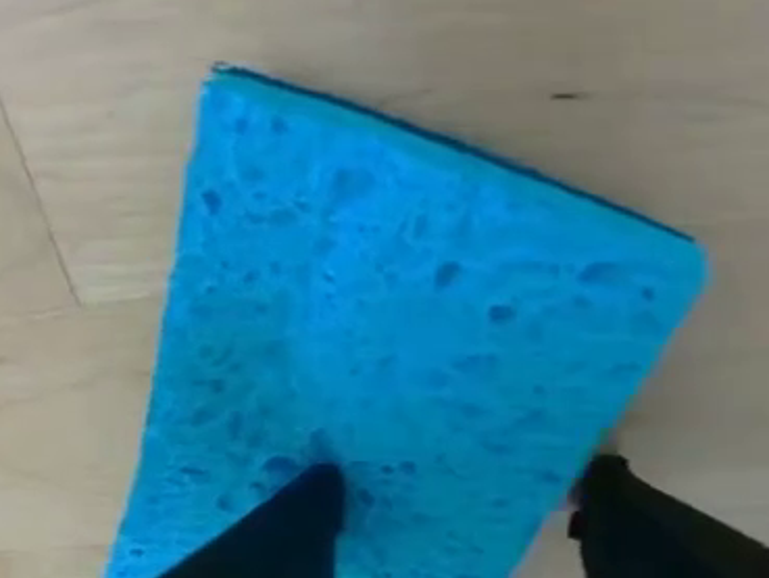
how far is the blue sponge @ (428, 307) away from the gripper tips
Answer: The separation between the fingertips and the blue sponge measures 3.6 cm.
